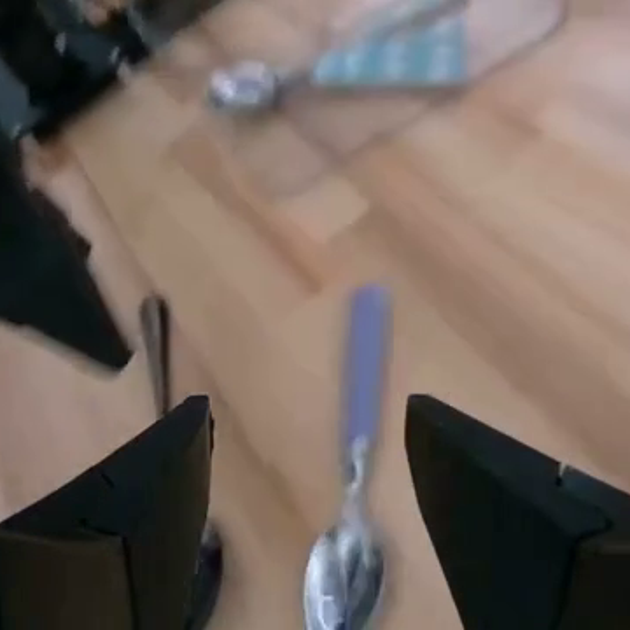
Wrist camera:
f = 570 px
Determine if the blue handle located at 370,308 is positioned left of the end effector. No
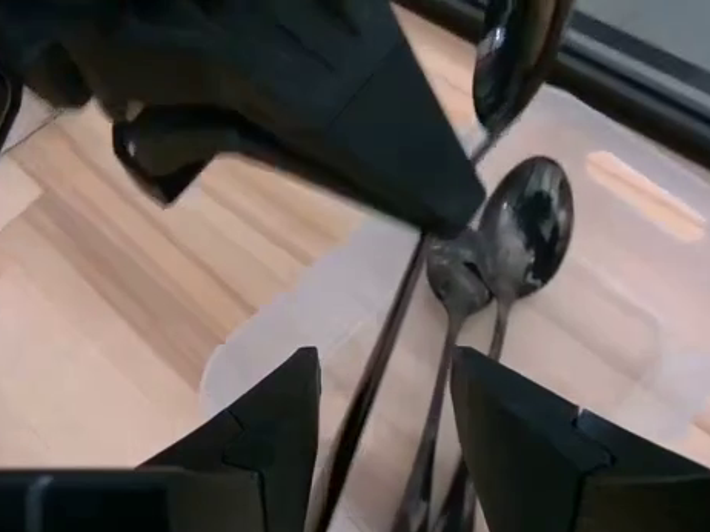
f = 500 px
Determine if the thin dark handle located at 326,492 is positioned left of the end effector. Yes
